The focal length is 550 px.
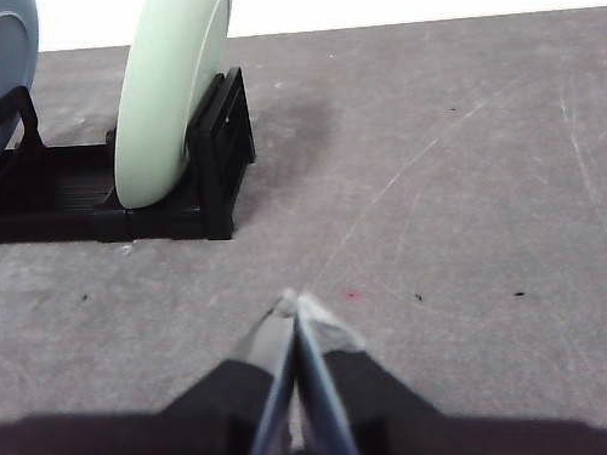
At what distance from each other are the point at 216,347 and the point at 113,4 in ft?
1.94

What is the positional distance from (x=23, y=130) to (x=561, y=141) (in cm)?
45.5

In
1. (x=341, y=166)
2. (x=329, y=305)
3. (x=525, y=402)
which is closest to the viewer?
(x=525, y=402)

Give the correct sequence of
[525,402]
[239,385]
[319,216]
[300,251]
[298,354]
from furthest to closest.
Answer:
[319,216] → [300,251] → [525,402] → [298,354] → [239,385]

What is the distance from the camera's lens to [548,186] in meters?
0.38

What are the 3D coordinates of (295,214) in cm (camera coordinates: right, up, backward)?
(-0.6, 0.9, -38.3)

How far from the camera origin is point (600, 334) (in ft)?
0.89

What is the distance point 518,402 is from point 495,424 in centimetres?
21.0

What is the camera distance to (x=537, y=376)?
0.841 ft

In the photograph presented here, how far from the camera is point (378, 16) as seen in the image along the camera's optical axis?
70.3cm

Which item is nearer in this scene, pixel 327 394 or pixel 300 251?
pixel 327 394

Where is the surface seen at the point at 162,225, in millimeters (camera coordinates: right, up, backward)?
(-96, 2, -369)

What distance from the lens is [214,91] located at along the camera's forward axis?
368 mm

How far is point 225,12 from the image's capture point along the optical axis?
0.35 metres

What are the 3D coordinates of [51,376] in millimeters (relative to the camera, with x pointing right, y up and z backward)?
(-129, -76, -284)

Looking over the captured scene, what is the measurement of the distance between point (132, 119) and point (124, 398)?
0.14 m

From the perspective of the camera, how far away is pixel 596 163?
39.5 cm

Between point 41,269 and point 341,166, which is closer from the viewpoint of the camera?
point 41,269

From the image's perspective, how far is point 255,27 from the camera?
28.38 inches

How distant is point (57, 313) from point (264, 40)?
503mm

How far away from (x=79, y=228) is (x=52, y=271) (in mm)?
35

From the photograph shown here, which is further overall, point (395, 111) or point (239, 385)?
point (395, 111)

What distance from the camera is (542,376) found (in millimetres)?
256
